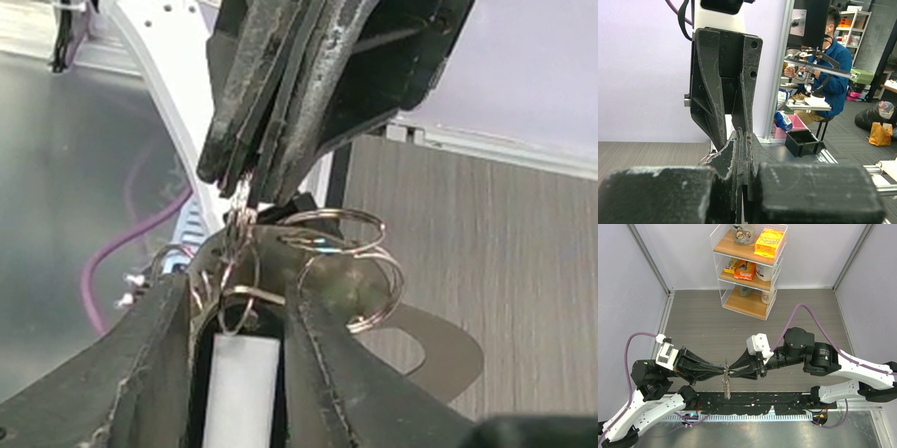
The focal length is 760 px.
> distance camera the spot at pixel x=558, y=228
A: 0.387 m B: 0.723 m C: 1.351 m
B
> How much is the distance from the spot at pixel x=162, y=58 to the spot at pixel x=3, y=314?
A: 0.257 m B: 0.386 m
A
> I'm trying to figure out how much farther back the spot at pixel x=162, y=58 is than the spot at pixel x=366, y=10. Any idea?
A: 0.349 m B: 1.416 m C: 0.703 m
A
